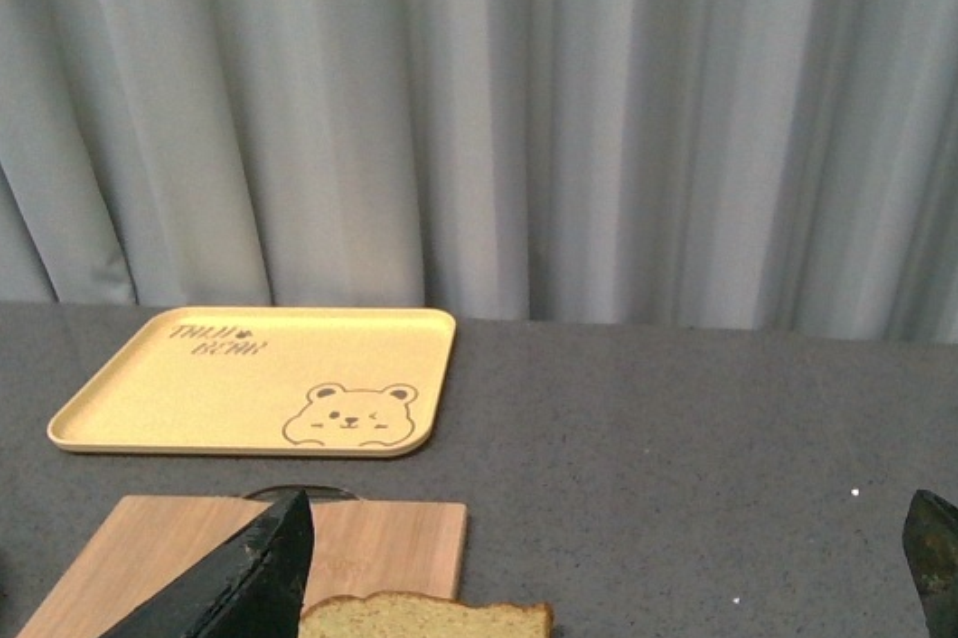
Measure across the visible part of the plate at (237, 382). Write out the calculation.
Physical size ≈ 31.2 cm
Edge pixels: (93, 379), (442, 383)
Size in the image = √((442 - 93)² + (383 - 379)²) = 349 px
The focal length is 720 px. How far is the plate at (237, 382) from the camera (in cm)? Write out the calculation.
Distance from the camera = focal length × physical size / size in the image = 720 × 31.2 / 349 = 64.4 cm
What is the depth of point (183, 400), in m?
0.62
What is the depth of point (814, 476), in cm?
53.8
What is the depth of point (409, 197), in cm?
72.0
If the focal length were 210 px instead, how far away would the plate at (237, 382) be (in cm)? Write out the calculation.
Distance from the camera = focal length × physical size / size in the image = 210 × 31.2 / 349 = 18.8 cm
